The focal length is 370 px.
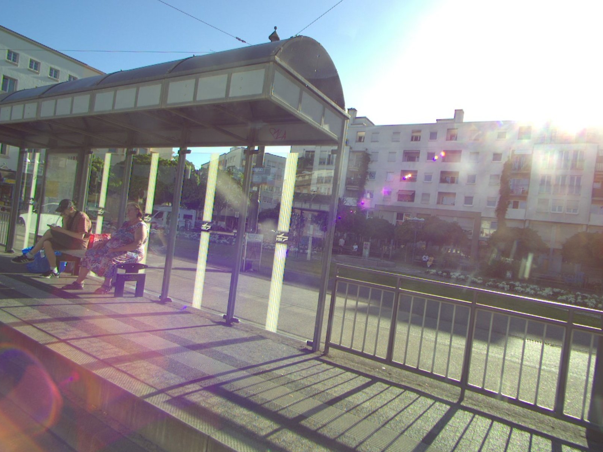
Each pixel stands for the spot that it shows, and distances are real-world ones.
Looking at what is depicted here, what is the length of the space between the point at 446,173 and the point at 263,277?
45.8 m

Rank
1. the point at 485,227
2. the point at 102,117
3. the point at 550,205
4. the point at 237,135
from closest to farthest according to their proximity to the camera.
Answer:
the point at 102,117
the point at 237,135
the point at 550,205
the point at 485,227

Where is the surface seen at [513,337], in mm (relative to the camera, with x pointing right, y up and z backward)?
(4510, -2276, -7725)

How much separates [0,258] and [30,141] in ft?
8.22

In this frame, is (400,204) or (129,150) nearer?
(129,150)

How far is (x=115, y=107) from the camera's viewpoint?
4.12m

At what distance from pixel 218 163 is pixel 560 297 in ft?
52.4

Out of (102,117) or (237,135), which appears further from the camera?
(237,135)

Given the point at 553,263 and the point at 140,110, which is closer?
the point at 140,110

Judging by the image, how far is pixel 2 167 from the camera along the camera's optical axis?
1341 inches

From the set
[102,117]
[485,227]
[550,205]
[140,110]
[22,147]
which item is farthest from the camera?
[485,227]

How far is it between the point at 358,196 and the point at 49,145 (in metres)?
50.8

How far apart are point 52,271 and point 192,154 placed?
2861mm

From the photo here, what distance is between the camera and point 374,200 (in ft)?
182

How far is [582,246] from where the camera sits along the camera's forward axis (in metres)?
35.5

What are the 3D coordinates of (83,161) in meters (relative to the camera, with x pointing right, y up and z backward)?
(-3.92, 1.11, -6.85)

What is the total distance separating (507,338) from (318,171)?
54.0m

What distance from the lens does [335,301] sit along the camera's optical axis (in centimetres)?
879

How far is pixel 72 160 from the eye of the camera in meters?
7.00

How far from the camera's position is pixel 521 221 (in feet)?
149

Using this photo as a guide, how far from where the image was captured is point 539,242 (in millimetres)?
38577

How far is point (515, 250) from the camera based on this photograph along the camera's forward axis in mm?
27790

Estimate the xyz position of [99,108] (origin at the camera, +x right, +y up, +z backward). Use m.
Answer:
(-2.26, 1.27, -4.26)
